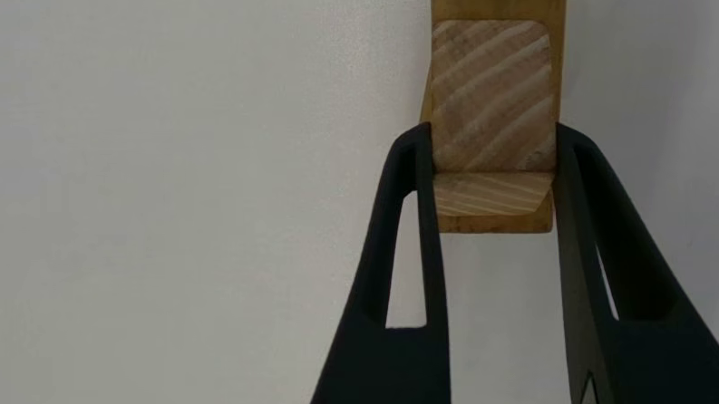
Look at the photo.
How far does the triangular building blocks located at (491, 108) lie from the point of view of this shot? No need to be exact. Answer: 111 mm
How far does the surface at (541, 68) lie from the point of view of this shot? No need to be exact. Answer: 109 mm
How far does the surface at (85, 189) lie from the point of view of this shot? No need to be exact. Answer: 214 mm
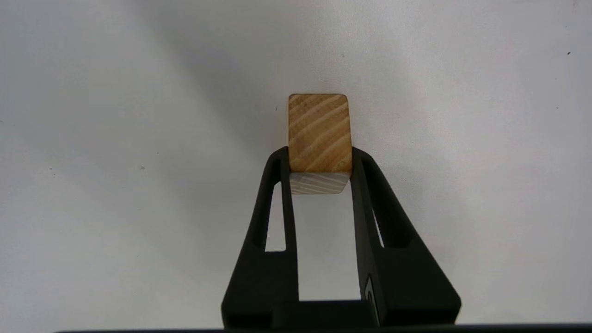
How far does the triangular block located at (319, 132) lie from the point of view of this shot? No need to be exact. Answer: 111 mm
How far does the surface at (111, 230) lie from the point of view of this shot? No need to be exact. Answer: 147 mm
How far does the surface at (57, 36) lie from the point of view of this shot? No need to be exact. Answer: 108 mm
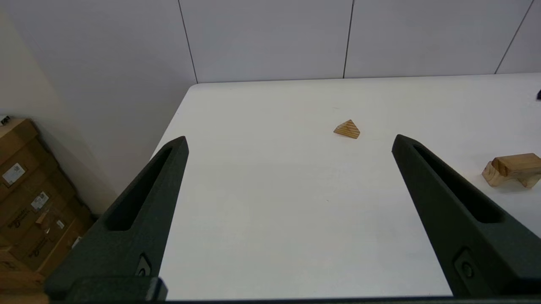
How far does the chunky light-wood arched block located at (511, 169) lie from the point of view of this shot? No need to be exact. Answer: 392 mm
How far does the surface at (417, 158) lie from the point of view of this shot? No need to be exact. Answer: 105 mm
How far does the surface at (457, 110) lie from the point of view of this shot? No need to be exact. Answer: 593 mm
